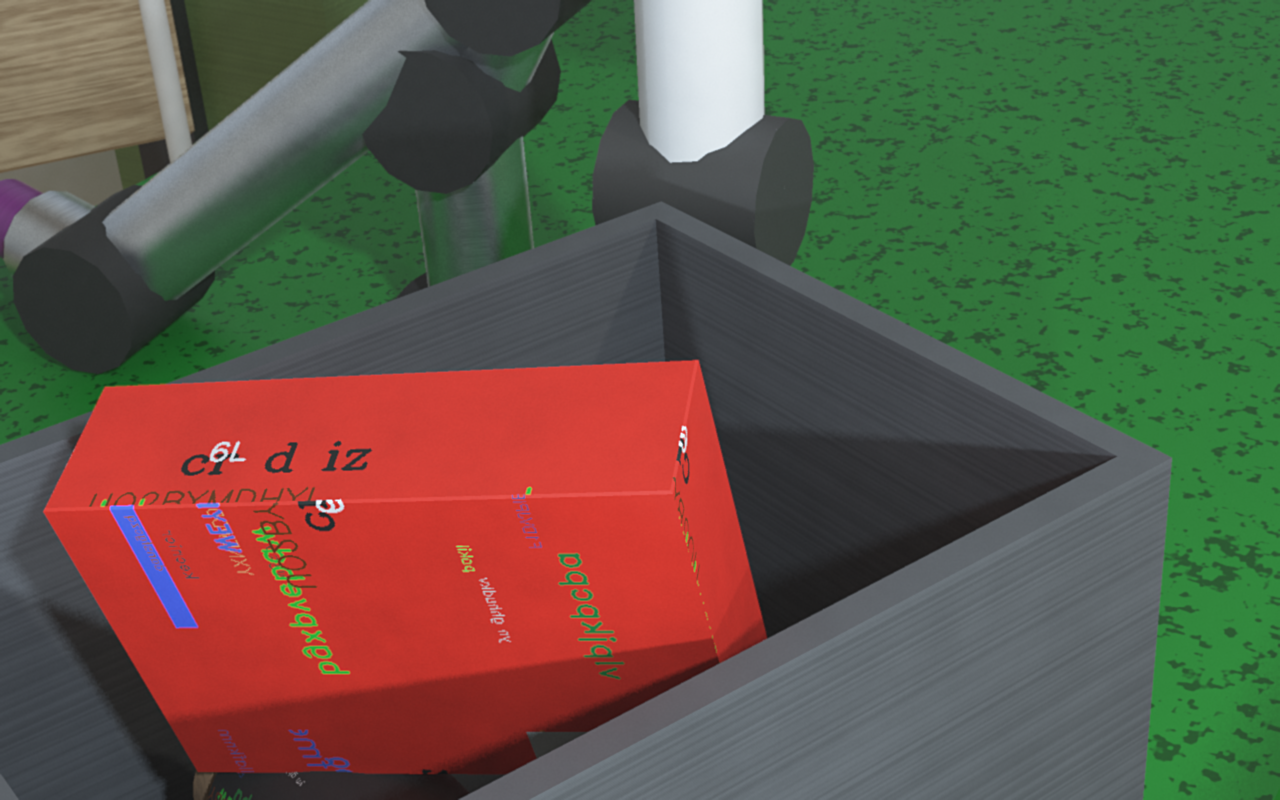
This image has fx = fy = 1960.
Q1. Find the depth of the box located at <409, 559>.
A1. 62.7 cm.

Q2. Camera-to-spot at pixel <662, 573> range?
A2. 61.3 cm.

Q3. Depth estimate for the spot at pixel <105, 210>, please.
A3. 125.8 cm.

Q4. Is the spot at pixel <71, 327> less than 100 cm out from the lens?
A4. No.

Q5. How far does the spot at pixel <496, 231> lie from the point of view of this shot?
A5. 119.1 cm.

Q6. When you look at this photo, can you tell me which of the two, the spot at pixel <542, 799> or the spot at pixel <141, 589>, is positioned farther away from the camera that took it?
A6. The spot at pixel <141, 589>.

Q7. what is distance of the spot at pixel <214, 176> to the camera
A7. 118.5 cm.

